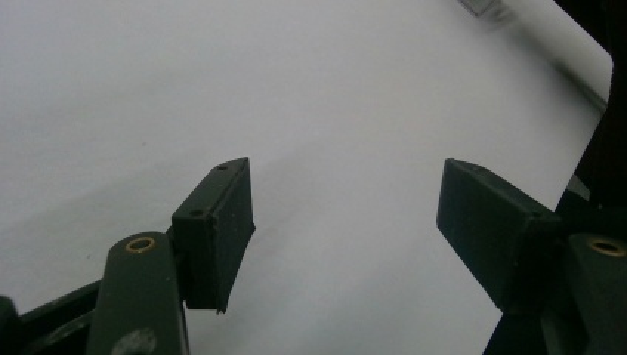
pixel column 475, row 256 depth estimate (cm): 8.8
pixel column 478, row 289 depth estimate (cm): 18.7
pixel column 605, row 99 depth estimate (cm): 37.8
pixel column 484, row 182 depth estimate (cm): 8.6
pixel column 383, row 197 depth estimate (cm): 18.9
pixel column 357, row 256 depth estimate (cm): 16.6
